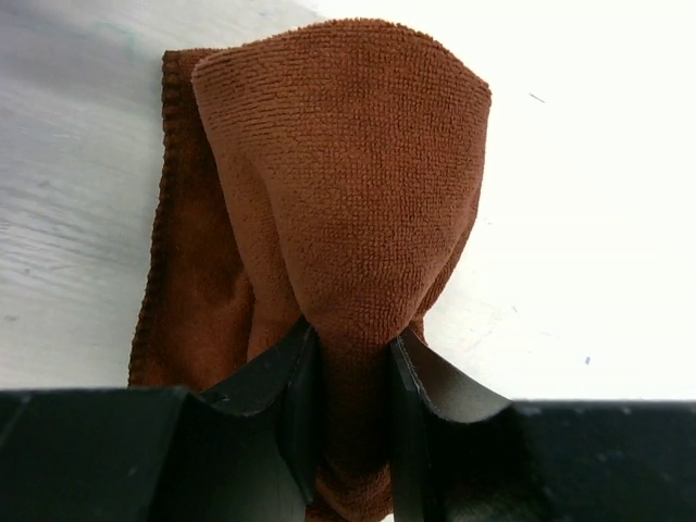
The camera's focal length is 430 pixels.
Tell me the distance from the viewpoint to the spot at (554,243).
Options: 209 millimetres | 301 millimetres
209 millimetres
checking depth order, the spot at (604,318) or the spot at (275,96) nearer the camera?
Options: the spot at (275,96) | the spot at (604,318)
the spot at (275,96)
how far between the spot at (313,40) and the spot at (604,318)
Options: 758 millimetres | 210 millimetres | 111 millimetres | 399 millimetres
210 millimetres
